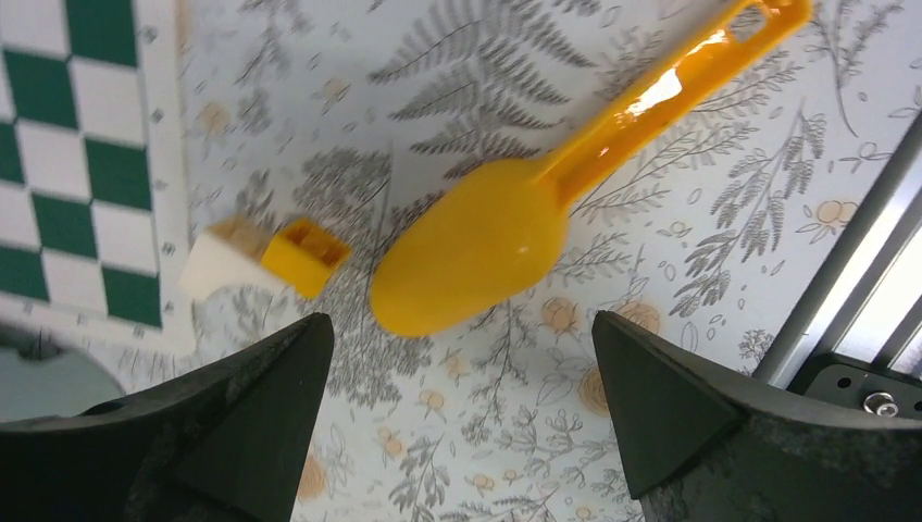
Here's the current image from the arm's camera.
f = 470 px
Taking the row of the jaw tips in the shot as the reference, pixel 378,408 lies below it.
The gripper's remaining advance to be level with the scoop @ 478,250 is 57 mm.
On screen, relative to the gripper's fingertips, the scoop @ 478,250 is higher.
